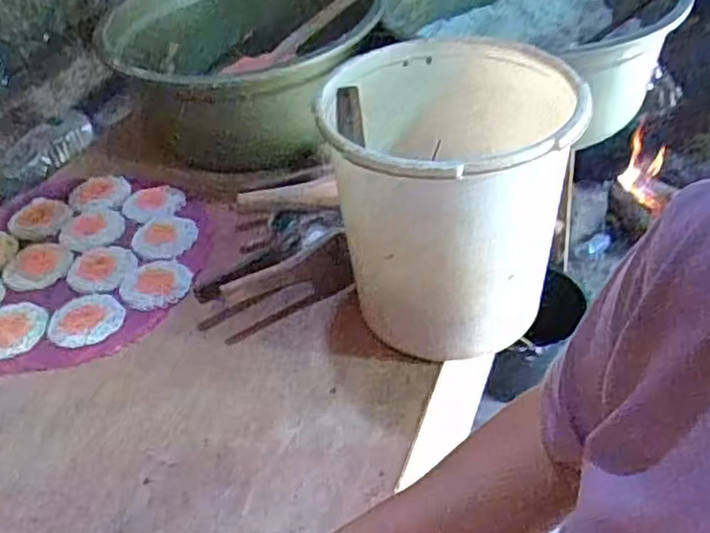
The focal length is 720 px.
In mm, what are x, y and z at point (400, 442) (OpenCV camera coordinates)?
(42, 162, 663)

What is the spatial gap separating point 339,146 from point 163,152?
0.54m

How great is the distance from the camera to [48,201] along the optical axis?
38.17 inches

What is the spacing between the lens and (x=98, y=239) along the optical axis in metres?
0.92

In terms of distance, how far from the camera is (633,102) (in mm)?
974

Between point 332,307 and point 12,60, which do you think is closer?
point 332,307

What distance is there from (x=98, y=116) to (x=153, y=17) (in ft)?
0.72

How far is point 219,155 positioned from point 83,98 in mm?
398

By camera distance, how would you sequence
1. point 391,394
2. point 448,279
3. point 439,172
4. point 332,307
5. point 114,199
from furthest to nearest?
point 114,199, point 332,307, point 391,394, point 448,279, point 439,172

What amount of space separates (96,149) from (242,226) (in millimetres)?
295

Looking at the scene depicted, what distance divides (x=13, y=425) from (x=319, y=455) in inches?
12.08

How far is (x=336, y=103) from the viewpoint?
68.5 cm

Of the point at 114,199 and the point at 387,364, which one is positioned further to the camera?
the point at 114,199

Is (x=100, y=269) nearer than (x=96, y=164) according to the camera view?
Yes

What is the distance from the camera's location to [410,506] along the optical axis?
17.82 inches

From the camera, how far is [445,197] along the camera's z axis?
56.8 cm

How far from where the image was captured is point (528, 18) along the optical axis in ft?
3.76

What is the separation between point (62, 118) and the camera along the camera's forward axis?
1.23 meters

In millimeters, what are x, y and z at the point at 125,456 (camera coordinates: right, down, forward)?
(-211, 174, 658)

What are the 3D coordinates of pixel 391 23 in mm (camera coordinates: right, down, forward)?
(53, -355, 1051)

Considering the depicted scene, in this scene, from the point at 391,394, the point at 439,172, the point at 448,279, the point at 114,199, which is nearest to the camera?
the point at 439,172

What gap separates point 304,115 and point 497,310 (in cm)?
46.0

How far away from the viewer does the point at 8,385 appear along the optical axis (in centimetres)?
74.2
